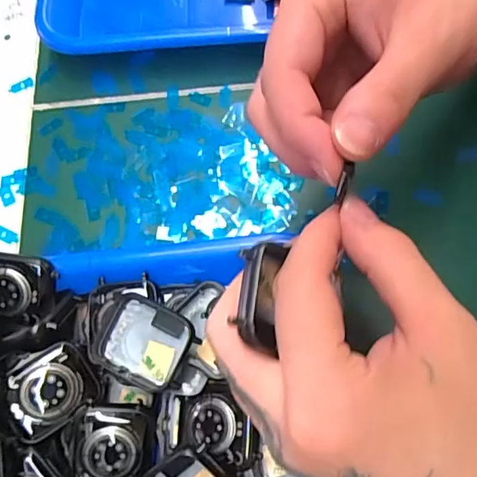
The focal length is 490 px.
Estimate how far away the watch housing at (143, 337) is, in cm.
23.6
